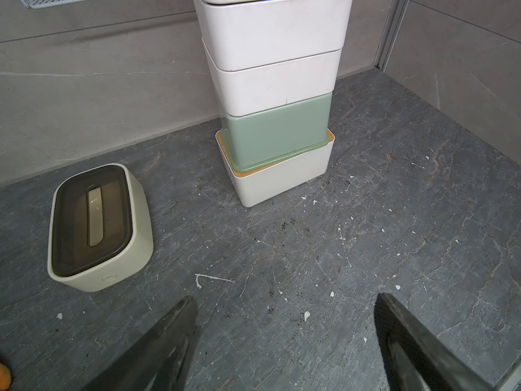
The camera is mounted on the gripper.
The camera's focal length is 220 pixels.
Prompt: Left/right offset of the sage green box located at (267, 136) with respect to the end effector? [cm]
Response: left 3.3 cm

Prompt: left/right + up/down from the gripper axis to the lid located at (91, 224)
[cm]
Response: left 31.7 cm, down 12.2 cm

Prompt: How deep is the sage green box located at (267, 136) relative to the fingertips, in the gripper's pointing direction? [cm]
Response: 28.5 cm

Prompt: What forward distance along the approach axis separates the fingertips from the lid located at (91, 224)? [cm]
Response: 22.7 cm

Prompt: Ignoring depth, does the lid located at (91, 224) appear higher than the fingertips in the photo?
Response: yes

